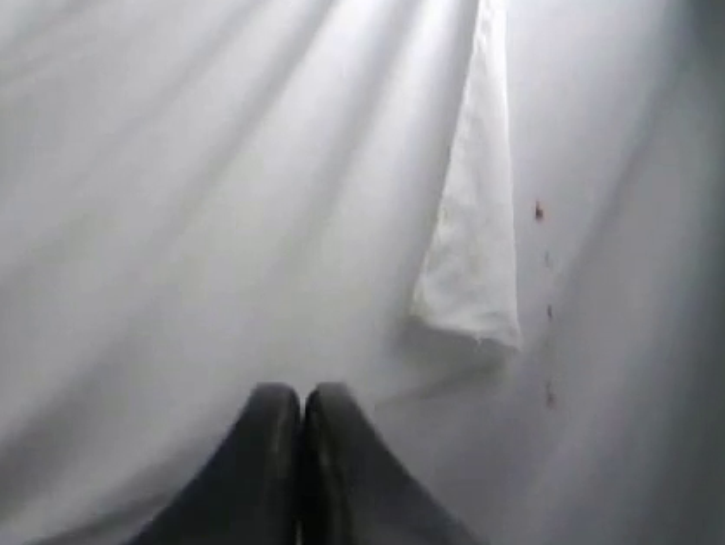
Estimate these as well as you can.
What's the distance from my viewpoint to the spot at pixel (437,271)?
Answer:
Somewhere near 1.17 m.
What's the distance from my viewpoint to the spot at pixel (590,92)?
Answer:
Somewhere near 1.18 m.
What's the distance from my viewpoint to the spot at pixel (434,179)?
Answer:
Somewhere near 1.20 m.
